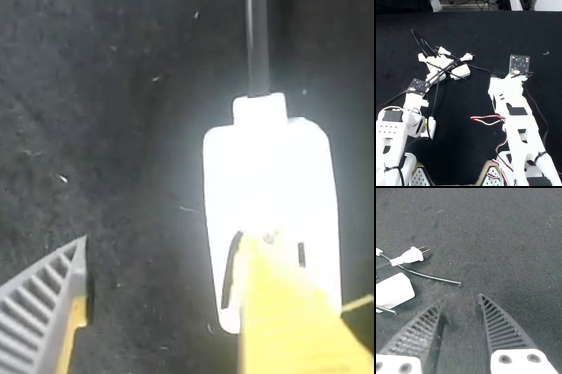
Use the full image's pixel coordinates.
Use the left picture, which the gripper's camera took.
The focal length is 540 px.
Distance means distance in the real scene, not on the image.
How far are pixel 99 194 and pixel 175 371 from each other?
0.056 meters

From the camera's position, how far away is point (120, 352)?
153 mm

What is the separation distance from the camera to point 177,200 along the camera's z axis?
0.463 ft

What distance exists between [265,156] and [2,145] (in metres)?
0.065

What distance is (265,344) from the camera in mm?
96

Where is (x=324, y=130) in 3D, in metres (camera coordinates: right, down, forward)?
(0.034, -0.014, 0.137)

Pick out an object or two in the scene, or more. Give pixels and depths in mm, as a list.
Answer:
- white rectangular plastic outlet socket [269,185]: 131 mm

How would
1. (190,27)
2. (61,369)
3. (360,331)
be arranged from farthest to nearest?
(360,331) > (190,27) > (61,369)

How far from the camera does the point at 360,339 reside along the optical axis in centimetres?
15.5

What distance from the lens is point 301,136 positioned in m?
0.133

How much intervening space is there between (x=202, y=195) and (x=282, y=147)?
24 millimetres

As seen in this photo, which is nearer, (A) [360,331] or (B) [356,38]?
(B) [356,38]

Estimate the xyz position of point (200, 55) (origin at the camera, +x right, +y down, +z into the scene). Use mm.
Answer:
(3, -32, 131)

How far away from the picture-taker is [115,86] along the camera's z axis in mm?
132

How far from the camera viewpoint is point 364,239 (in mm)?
146

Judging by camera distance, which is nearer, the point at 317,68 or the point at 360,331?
the point at 317,68

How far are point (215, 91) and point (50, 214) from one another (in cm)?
5.3

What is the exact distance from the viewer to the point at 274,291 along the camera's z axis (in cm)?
11.0
